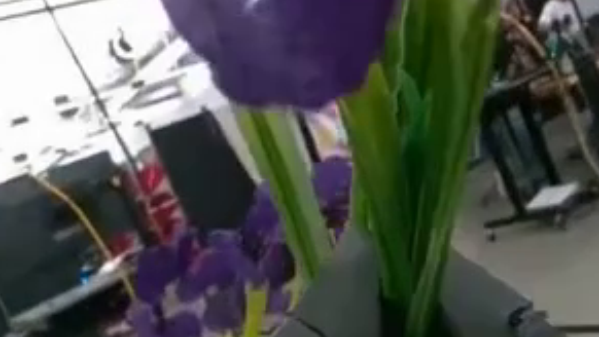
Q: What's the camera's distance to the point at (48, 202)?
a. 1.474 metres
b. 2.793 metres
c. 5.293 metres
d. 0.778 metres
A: b. 2.793 metres
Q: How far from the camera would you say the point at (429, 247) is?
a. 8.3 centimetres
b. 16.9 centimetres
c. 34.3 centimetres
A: a. 8.3 centimetres
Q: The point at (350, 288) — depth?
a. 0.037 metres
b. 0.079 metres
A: b. 0.079 metres
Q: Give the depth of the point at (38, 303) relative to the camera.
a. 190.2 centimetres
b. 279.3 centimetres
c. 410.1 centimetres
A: b. 279.3 centimetres
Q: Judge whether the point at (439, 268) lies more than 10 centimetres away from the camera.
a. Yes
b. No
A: b. No
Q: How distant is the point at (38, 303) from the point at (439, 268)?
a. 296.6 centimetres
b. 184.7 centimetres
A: a. 296.6 centimetres
